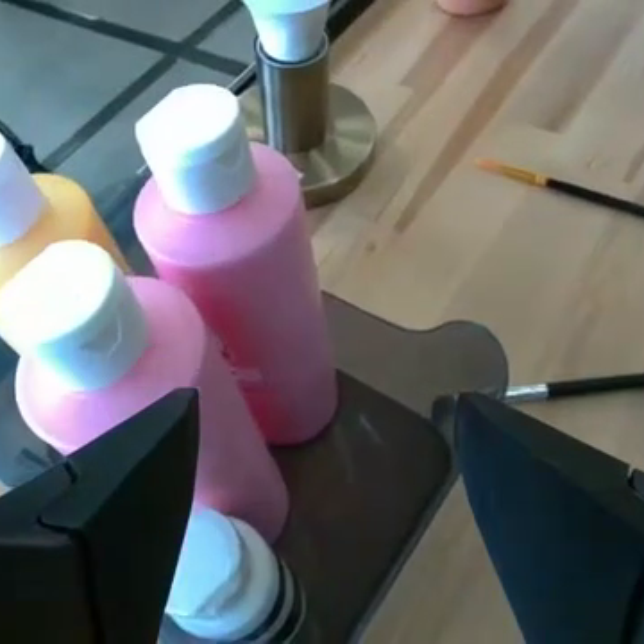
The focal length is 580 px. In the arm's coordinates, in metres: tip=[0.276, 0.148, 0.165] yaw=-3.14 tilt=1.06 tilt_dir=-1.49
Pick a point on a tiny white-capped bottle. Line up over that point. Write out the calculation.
Tiny white-capped bottle: at (229, 573)
Going straight down, the gripper lands at: (364, 625)
Offset right in the image ≈ -0.030 m
Offset up in the image ≈ -0.010 m, ignoring height (the point only appears above the landing spot because of the viewpoint)
Image right, in the arm's axes = (cos(yaw), sin(yaw)) = (cos(-3.14), sin(-3.14)) = (-1.000, -0.002)
Image up, in the arm's axes = (-sin(yaw), cos(yaw)) = (0.002, -1.000)
Move = offset right · image right + offset up · image up = -0.030 · (-1.000, -0.002) + (-0.010) · (0.002, -1.000) = (0.030, 0.010) m
Goal = tip + move = (0.276, 0.148) + (0.030, 0.010) = (0.306, 0.158) m
Length of the move = √(0.030² + 0.010²) = 0.032 m
Lined up before moving (within 0.02 m)? 0.032 ≥ 0.02, so no
